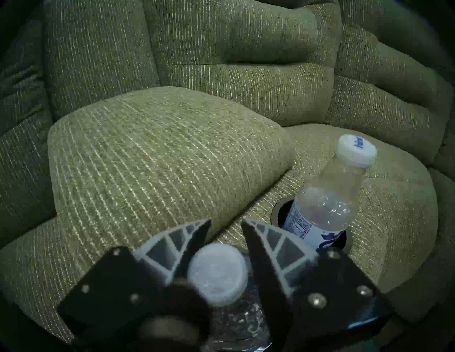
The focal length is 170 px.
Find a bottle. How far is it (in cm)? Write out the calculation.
Location: (324, 207)
Edges: (314, 177), (358, 206)
Span in the image = sqrt((358 - 314)**2 + (206 - 177)**2) = 53 px
True span ~ 5.6 cm
Distance = focal length * true span / span in the image = 170 * 5.6 / 53 = 18.0 cm
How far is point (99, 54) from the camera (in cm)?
33.5
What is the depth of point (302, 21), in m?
0.457
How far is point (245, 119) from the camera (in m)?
0.245
